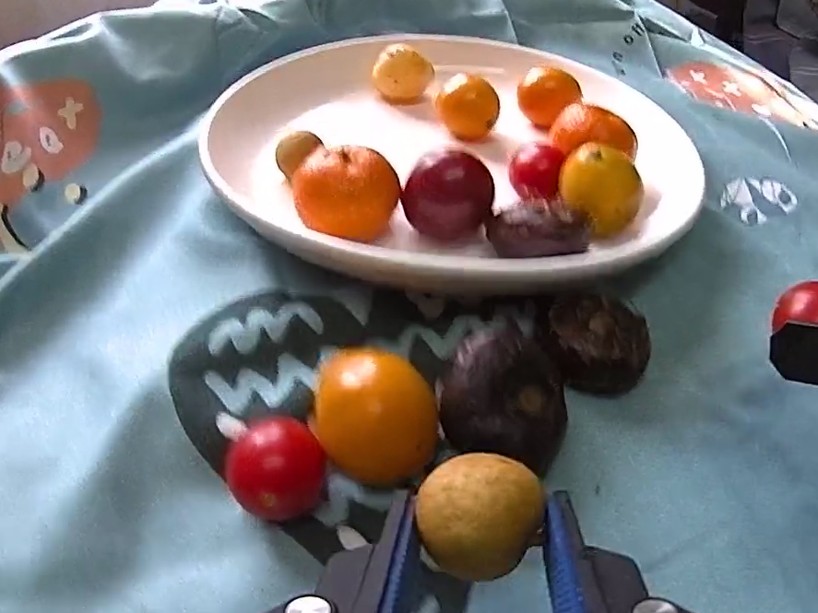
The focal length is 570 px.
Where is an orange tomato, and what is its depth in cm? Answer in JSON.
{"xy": [373, 419], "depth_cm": 15.5}
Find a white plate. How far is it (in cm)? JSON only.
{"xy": [317, 90], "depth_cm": 30.5}
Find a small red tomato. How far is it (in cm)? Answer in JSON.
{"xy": [276, 461], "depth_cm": 14.8}
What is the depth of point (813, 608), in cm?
15.4
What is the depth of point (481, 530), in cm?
10.7
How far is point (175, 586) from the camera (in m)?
0.14
